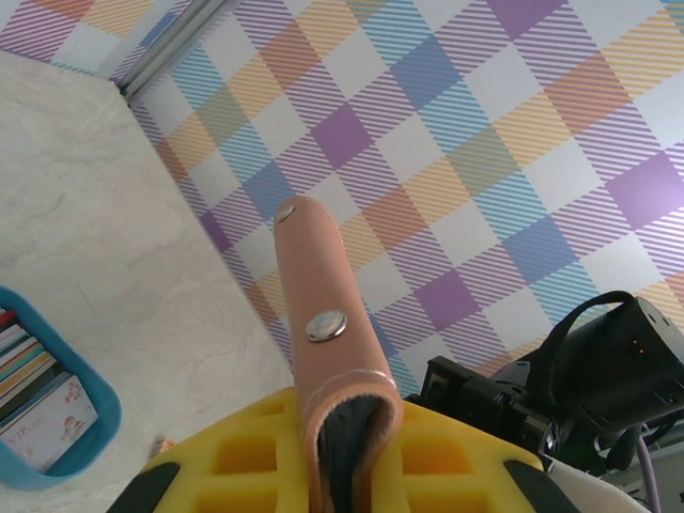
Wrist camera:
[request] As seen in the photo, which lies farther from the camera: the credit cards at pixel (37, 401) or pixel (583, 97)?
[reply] pixel (583, 97)
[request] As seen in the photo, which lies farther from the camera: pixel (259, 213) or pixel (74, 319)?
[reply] pixel (259, 213)
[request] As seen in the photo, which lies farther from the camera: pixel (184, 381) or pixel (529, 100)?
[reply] pixel (529, 100)
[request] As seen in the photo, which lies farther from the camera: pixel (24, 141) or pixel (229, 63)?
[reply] pixel (229, 63)
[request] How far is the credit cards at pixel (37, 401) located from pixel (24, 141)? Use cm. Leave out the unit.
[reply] 36.0
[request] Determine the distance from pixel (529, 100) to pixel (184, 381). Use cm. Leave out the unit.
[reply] 66.4
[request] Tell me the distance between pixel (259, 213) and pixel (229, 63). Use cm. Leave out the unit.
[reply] 29.1
